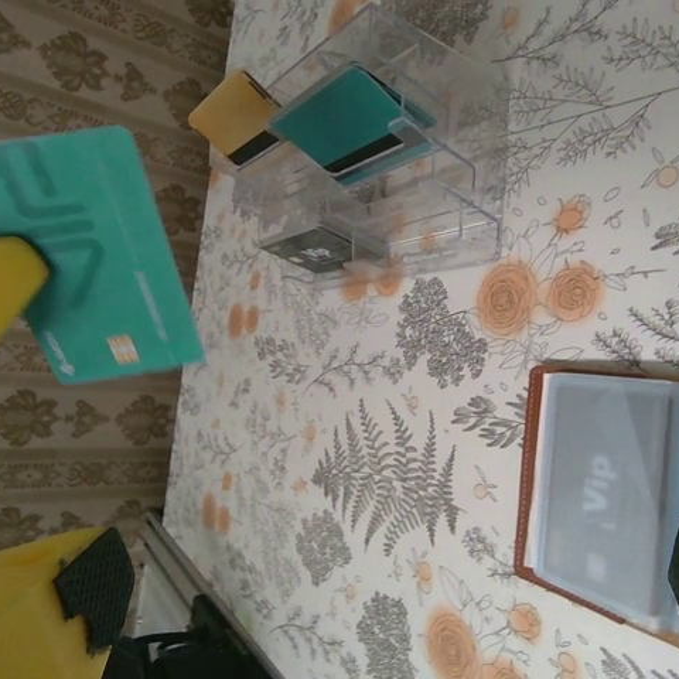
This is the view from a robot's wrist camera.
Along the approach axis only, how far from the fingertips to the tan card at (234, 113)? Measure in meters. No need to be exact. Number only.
0.31

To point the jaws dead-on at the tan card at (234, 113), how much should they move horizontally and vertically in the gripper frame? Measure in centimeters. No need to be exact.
10 to the left and 5 up

